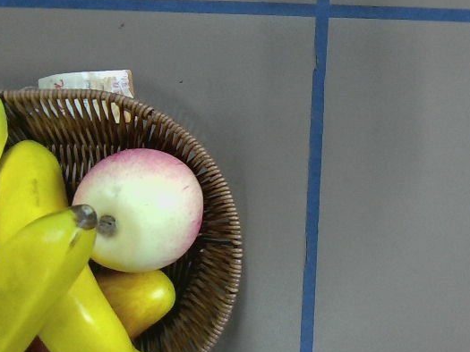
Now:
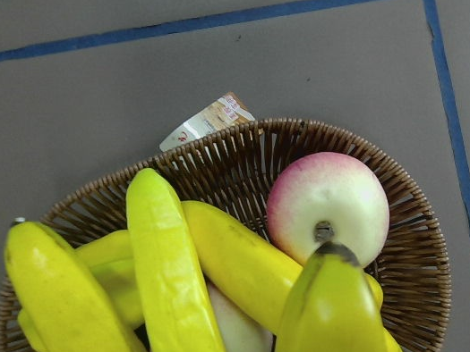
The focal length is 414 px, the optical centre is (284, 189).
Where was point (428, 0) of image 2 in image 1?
[321, 25]
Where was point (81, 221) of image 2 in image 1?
out of view
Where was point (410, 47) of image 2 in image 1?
[288, 70]
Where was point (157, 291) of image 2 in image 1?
out of view
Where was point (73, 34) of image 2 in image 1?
out of view
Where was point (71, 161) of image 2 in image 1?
out of view
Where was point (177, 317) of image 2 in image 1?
out of view
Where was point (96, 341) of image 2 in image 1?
out of view
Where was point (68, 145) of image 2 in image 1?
out of view
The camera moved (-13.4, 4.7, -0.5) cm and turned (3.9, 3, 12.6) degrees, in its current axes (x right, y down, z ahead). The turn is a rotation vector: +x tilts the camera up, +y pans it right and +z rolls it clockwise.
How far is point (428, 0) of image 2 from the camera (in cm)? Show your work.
Match in image 1: (321, 25)
Lens distortion: small
Without the rotation = (321, 25) rotated by (-3.9, -3, -12.6) degrees = (266, 55)
Shift in x = 266 - 428 = -162 px
Pixels from centre = 266 - 284 = -18 px
Depth = (focal length * move right - pixels from centre * move ahead) / shift = (414 * (-13.4) - (-18) * (-0.5)) / (-162) = (-5547.6 - 9) / (-162) = -5556.6 / (-162) = 34.3 cm
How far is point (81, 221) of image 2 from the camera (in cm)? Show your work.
Match in image 1: out of view, so can't triangulate
Depth by eye: about 29.2 cm
